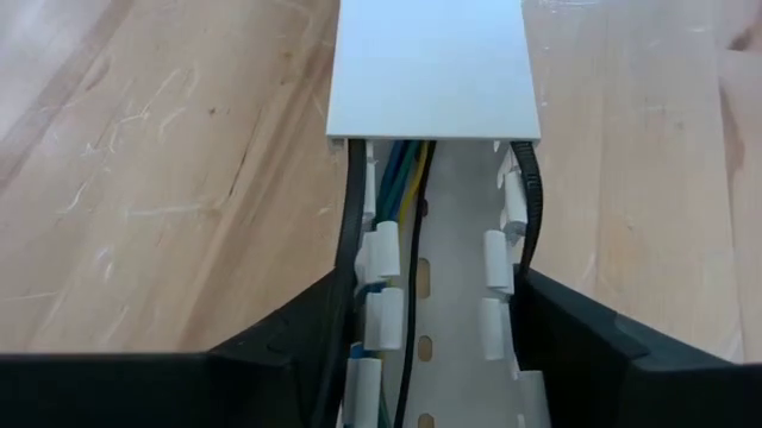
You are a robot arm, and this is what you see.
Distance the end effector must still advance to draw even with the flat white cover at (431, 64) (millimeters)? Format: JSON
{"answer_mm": 17}
